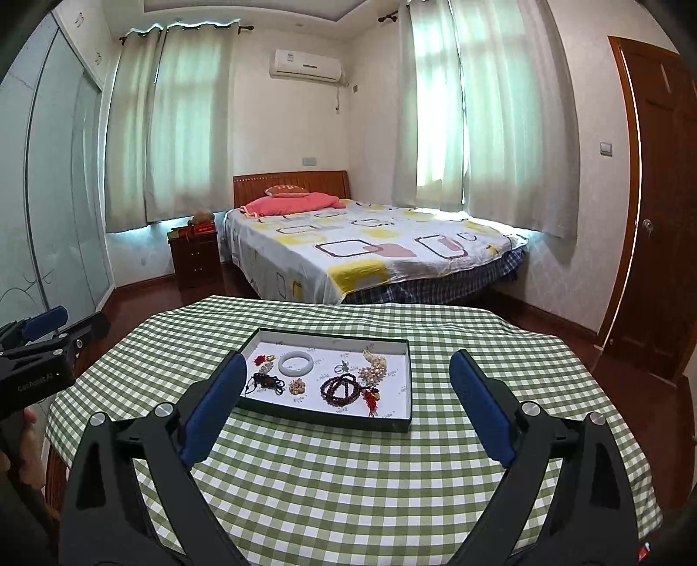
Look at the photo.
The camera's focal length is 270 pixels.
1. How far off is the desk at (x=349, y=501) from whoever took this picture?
0.25 metres
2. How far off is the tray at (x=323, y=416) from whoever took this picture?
0.36 metres
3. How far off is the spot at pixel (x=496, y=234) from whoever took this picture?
1.51 metres
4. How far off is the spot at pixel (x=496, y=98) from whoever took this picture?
1.32 metres
